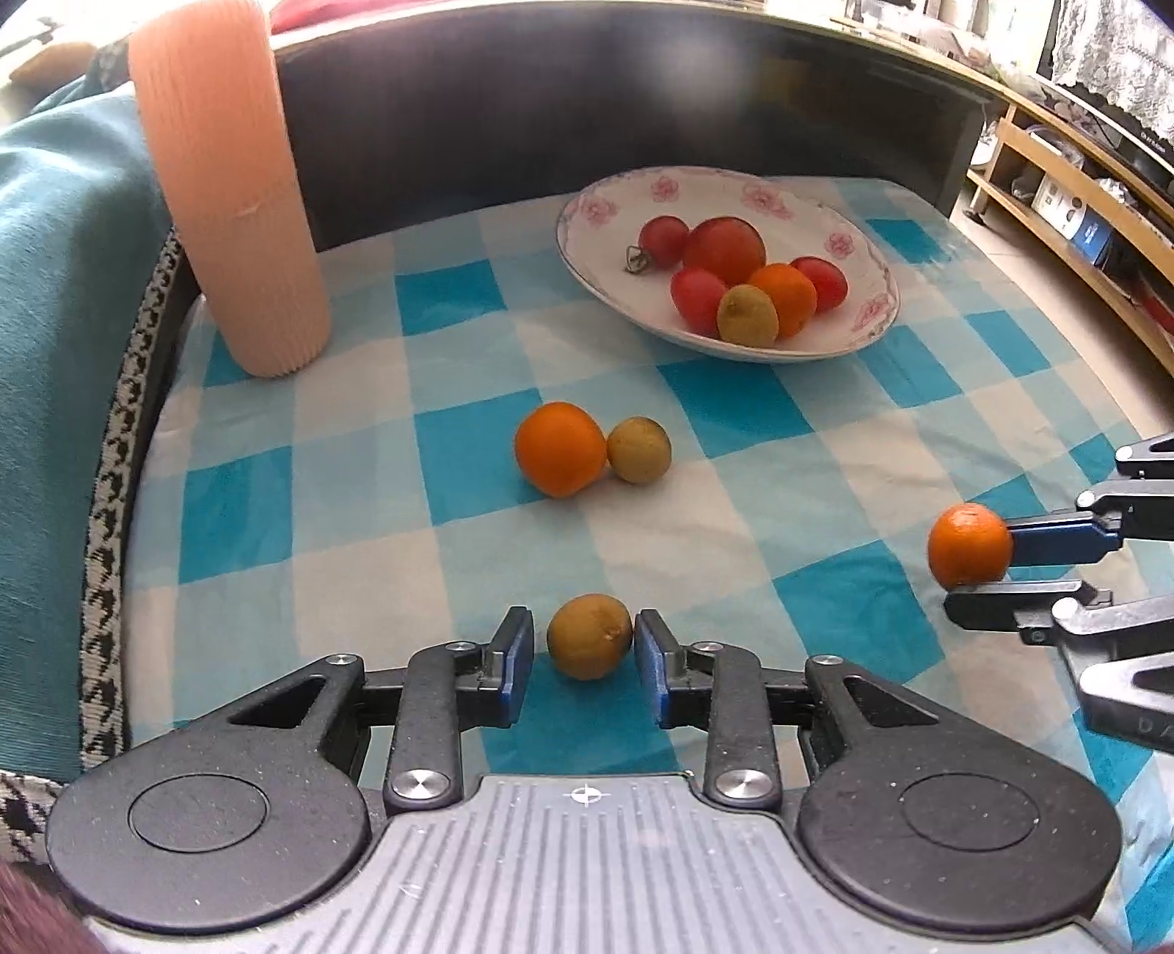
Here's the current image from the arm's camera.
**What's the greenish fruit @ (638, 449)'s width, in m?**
~0.023 m

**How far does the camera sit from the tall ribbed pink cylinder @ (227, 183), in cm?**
~14.6 cm

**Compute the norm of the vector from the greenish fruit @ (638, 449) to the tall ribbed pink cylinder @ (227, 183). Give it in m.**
~0.186 m

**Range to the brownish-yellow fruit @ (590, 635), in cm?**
~14.3 cm

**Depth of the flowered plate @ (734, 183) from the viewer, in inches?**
~11.5 in

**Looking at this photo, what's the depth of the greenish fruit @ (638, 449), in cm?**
~18.9 cm

